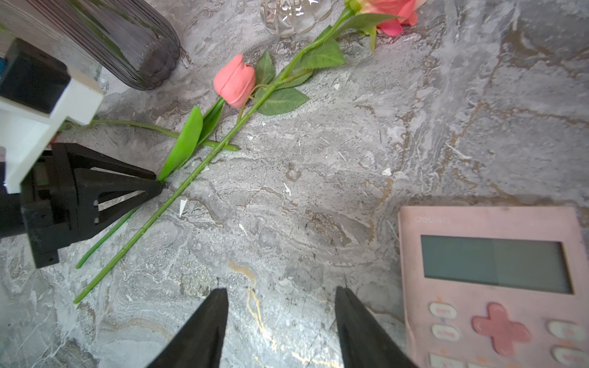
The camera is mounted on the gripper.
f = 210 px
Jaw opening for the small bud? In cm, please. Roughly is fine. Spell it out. Four centimetres
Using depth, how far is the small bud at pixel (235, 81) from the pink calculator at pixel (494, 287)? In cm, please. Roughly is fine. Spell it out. Twenty-four centimetres
